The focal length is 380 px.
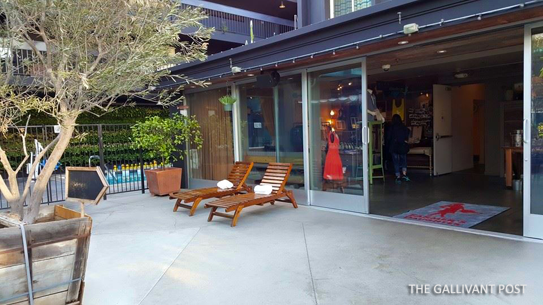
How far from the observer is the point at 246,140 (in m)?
7.85

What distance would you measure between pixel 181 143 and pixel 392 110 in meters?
6.54

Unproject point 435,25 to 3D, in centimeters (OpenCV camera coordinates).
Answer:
(183, -142, 423)

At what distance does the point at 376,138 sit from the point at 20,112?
27.1ft

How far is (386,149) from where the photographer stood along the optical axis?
10523 mm

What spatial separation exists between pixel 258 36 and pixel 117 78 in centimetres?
1559

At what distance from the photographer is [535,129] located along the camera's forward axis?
13.8 ft

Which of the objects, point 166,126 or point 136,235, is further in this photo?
point 166,126

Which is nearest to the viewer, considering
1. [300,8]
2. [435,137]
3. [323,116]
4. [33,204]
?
[33,204]

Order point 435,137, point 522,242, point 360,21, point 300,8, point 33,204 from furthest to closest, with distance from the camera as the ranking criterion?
point 435,137 > point 300,8 > point 360,21 > point 522,242 > point 33,204

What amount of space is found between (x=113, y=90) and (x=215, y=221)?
8.58ft

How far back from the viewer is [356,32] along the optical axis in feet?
16.8

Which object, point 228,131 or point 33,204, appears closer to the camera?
point 33,204

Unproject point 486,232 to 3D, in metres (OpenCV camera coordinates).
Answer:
(2.61, 0.98, 4.60)

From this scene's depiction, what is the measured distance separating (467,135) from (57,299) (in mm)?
11256

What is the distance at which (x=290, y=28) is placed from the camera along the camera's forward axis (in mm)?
20984

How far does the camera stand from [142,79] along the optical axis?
4.34 meters

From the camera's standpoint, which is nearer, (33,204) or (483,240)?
(33,204)

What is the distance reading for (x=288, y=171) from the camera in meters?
6.38

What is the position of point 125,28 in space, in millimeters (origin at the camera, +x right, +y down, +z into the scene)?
(-1558, -1328, 4051)

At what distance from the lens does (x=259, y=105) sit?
24.5 feet

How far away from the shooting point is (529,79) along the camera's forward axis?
13.8ft

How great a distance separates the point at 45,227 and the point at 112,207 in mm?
4821
